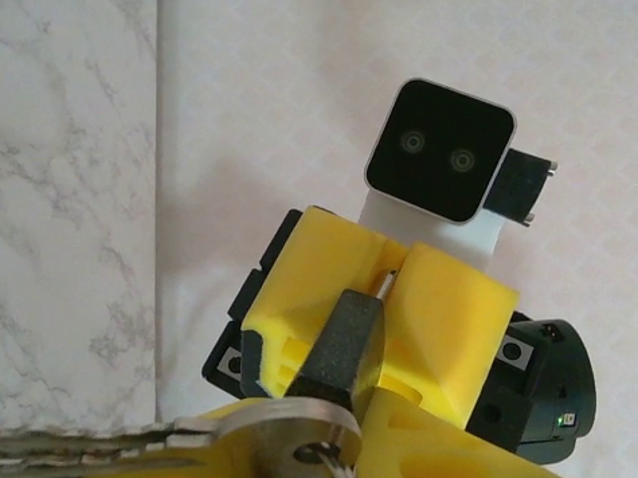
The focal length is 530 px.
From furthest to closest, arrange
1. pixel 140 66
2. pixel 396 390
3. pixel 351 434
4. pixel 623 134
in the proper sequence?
1. pixel 623 134
2. pixel 140 66
3. pixel 396 390
4. pixel 351 434

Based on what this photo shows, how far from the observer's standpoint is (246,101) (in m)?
0.746

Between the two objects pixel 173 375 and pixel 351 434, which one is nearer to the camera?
pixel 351 434

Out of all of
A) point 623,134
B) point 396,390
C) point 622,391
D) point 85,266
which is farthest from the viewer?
point 623,134

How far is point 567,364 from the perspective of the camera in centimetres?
23.1

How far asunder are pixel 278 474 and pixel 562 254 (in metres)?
0.726

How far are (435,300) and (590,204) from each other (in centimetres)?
70.7

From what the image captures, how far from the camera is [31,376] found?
363 millimetres

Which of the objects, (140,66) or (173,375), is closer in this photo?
(140,66)

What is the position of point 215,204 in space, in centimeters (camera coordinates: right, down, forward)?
(-14.2, -4.6, 72.1)

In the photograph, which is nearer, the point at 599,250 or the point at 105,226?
the point at 105,226

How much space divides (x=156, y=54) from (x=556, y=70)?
0.564 meters

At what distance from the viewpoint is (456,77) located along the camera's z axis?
0.748 metres

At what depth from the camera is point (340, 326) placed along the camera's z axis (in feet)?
0.271

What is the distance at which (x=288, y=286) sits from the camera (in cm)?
10.9

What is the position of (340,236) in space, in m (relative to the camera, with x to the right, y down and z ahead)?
(0.004, 0.000, 0.111)

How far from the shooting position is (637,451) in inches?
26.25

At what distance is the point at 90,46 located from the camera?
49.5cm

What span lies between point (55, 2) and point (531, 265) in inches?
24.18

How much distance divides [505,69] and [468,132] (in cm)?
63.8

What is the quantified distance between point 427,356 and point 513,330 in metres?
0.094

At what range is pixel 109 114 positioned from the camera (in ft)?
1.752

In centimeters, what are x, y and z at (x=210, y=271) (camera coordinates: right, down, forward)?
(-14.7, 4.5, 70.5)
